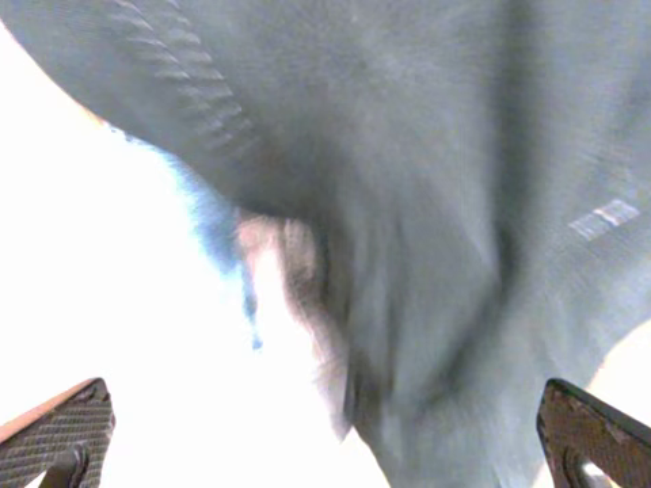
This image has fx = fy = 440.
Which has more distance from the camera: the spot at pixel (14,324) or the spot at pixel (140,437)?
Answer: The spot at pixel (140,437), by depth.
What's the camera depth reading for the spot at pixel (18,389) in metres? Roughly is fine.
Answer: It's 0.19 meters away.
Which of the spot at pixel (217,401) and the spot at pixel (615,427) is the camera farther from?
Answer: the spot at pixel (217,401)
Tell me if the spot at pixel (475,374) is farther away than the spot at pixel (56,283). Answer yes or no.
Answer: Yes.
For the log: distance between the spot at pixel (18,389) and the spot at pixel (14,324) in metres? Roughly is fine.
Answer: Roughly 0.03 meters in a straight line.
